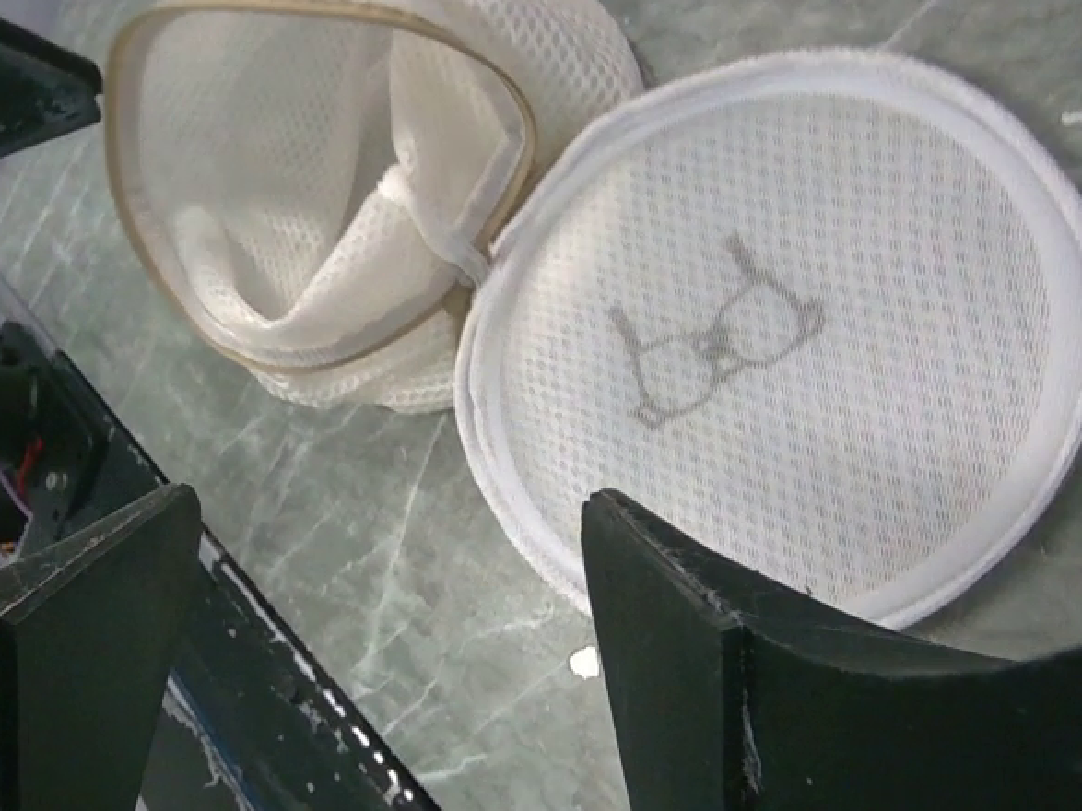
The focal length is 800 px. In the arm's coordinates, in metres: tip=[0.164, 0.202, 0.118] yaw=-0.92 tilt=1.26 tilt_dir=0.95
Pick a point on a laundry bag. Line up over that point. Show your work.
Laundry bag: at (351, 102)
Spot straight below the gripper: (666, 544)
Gap right in the image ≈ -0.091 m
Gap up in the image ≈ 0.169 m
Image right, in the arm's axes = (cos(yaw), sin(yaw)) = (cos(-0.92), sin(-0.92)) = (0.606, -0.796)
Image up, in the arm's axes = (-sin(yaw), cos(yaw)) = (0.796, 0.606)
Move = gap right · image right + gap up · image up = -0.091 · (0.606, -0.796) + 0.169 · (0.796, 0.606) = (0.079, 0.175) m
New position = tip + move = (0.164, 0.202) + (0.079, 0.175) = (0.243, 0.377) m
Length of the move = √(0.079² + 0.175²) = 0.192 m
Lined up to begin with (within 0.02 m)? 0.192 ≥ 0.02, so no
